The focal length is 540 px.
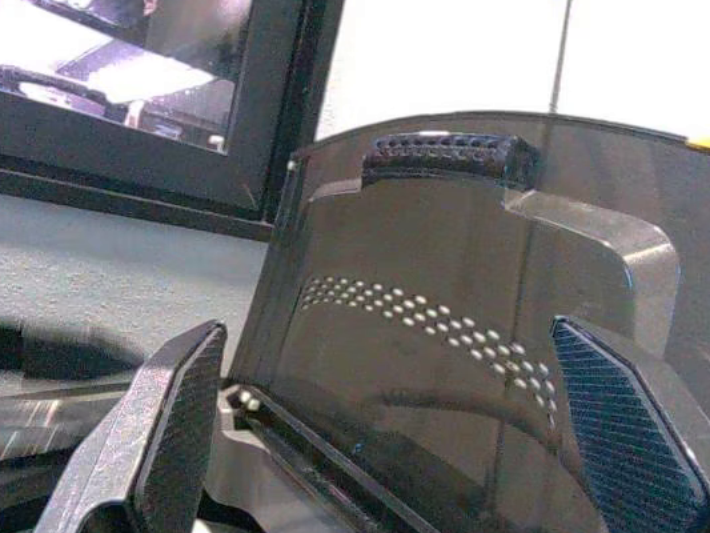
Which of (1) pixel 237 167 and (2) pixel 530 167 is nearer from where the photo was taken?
(2) pixel 530 167

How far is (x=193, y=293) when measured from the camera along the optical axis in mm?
634

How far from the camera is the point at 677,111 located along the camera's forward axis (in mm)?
420

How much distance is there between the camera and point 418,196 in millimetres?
401

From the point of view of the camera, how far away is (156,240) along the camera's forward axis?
1.944ft

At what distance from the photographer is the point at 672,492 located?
7.4cm

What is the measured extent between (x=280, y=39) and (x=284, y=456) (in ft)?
1.677

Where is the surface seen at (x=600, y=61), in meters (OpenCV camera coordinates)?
(0.212, -0.177, 0.474)

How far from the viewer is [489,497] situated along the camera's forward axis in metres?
0.343

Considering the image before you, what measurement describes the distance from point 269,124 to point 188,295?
0.794ft

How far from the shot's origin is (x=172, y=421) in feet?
0.262

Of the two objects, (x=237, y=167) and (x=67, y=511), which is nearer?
(x=67, y=511)

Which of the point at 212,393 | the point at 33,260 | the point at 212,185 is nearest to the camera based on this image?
the point at 212,393

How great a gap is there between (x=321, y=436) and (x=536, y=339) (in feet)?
0.731

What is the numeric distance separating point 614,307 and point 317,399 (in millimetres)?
270

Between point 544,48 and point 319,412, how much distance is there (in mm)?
398

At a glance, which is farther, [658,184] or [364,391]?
[364,391]

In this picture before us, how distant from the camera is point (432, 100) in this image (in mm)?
612

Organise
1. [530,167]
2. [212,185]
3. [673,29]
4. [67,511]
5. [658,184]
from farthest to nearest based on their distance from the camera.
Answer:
[212,185] > [673,29] > [530,167] > [658,184] > [67,511]

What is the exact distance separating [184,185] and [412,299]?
35.3 cm

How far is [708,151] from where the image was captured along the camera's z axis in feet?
0.869

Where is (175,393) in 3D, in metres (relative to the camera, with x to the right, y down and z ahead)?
(-0.028, 0.020, 0.083)

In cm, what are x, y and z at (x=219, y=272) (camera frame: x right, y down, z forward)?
(-16.6, 0.7, 64.8)
